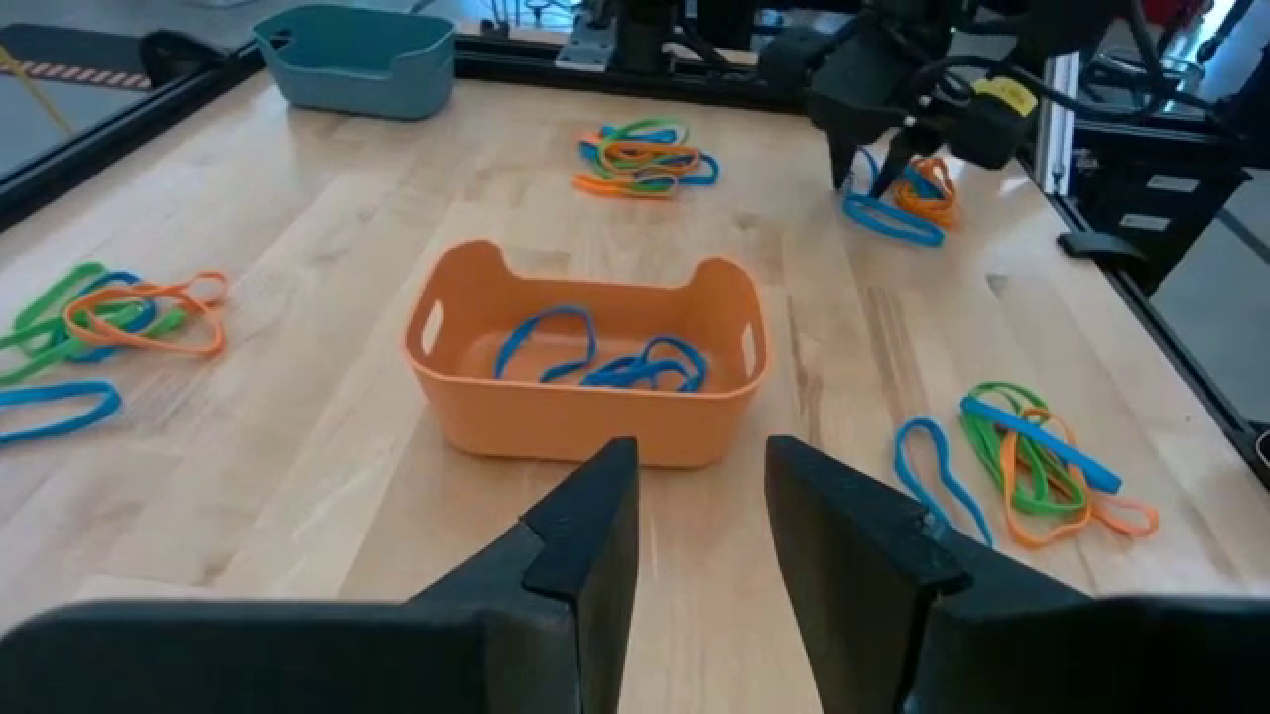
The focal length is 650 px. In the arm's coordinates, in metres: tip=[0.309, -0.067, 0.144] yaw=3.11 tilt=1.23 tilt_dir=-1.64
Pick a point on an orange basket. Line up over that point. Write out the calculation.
Orange basket: pixel (508, 417)
Going straight down, the gripper lands: below the image
Error right in the image: about -0.053 m
Error up in the image: about 0.115 m
Image right, in the arm's axes = (cos(yaw), sin(yaw)) = (cos(3.11), sin(3.11)) = (-1.000, 0.032)
Image up, in the arm's axes = (-sin(yaw), cos(yaw)) = (-0.032, -1.000)
Move = error right * image right + error up * image up = -0.053 * (-1.000, 0.032) + 0.115 * (-0.032, -1.000) = (0.049, -0.117) m
Goal = tip + move = (0.309, -0.067) + (0.049, -0.117) = (0.358, -0.184) m
Length of the move = sqrt(0.049^2 + (-0.117)^2) = 0.127 m
Lined up before the move (within 0.02 m)? 0.127 >= 0.02, so no
